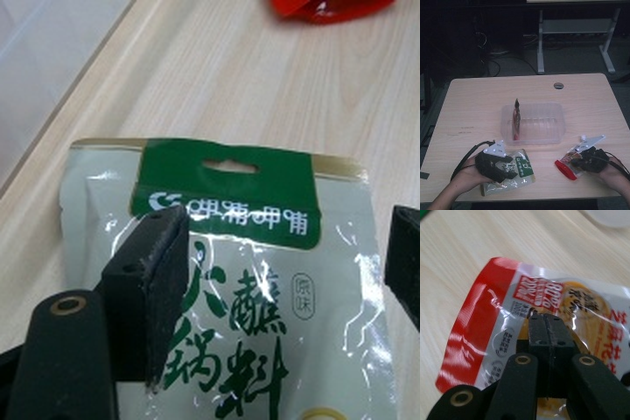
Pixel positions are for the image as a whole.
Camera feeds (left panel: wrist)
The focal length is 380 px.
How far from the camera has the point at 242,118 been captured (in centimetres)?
18.0

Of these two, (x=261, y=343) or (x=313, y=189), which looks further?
(x=313, y=189)

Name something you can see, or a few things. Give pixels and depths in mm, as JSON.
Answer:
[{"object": "green header", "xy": [273, 184], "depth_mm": 156}]

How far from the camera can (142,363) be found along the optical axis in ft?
0.237

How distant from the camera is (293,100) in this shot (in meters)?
0.185

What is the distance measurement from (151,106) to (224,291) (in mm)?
97

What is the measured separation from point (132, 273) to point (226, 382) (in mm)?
71

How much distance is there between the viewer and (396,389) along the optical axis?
5.19 inches

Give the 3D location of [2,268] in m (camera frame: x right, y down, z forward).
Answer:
(-0.076, 0.022, 0.149)

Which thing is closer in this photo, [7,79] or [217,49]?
[7,79]

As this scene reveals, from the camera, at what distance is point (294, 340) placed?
0.130m

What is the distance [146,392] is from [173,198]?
0.066 metres

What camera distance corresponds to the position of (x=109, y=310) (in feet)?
0.234

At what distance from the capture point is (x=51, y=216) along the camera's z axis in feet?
0.520

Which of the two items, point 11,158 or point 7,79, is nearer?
point 7,79

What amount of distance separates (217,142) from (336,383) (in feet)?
0.361

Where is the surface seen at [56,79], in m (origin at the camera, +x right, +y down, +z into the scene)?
(-0.063, -0.054, 0.164)

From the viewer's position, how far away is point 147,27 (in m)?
0.203
